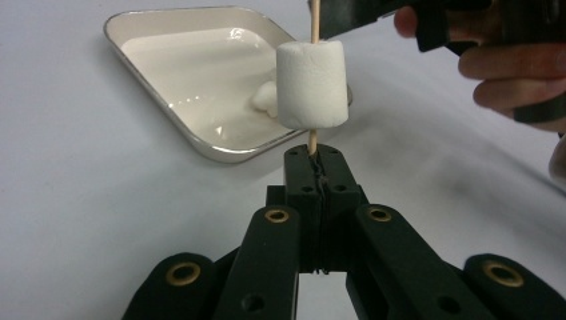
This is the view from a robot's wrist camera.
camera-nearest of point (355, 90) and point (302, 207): Point (302, 207)
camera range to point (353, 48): 34.7cm
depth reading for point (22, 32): 19.2cm
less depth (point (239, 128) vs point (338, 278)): Point (338, 278)
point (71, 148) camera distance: 15.1cm
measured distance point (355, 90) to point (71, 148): 23.7cm
